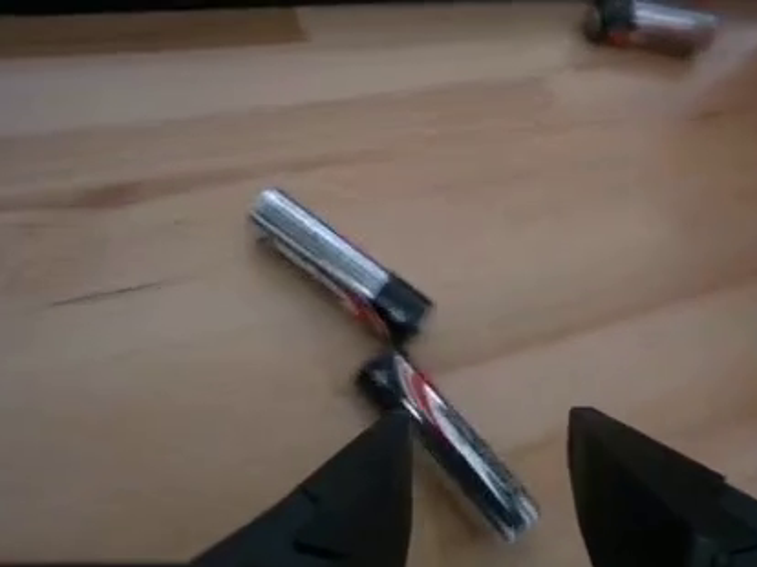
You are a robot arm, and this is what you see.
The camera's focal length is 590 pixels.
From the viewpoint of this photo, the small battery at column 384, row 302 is 14.0 centimetres away.
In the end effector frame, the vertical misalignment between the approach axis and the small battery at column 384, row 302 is 1.5 centimetres up.
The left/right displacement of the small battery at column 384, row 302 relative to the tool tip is 2.0 centimetres to the left.
